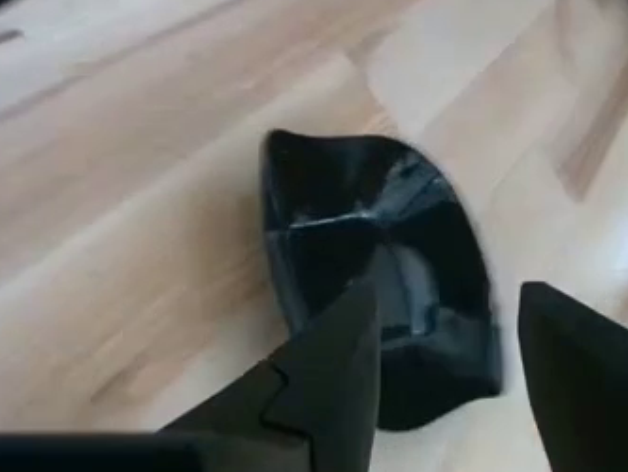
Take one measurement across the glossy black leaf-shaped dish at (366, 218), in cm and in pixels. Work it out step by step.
Actual span: about 9.2 cm
Opposite edges: (334, 139), (428, 422)
Apparent span = sqrt((428 - 334)^2 + (422 - 139)^2) = 298 px
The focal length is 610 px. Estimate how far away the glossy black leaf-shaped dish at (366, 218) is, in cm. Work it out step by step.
Depth = focal length * actual span / apparent span = 610 * 9.2 / 298 = 18.8 cm
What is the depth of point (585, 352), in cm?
7.8
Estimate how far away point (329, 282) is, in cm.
18.3
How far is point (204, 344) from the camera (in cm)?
16.9
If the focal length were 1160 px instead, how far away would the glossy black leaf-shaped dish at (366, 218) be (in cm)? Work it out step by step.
Depth = focal length * actual span / apparent span = 1160 * 9.2 / 298 = 35.8 cm
